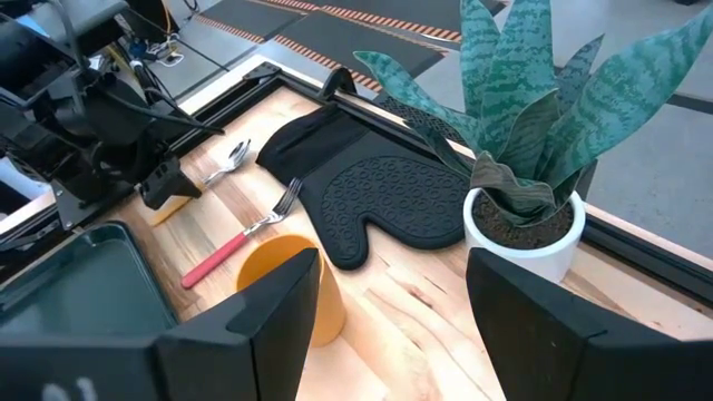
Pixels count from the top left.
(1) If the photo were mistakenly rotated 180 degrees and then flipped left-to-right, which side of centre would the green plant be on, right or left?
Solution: Right
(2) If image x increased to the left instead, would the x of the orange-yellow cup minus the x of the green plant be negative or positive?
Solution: Positive
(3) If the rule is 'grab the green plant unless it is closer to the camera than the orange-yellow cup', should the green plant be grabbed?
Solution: No
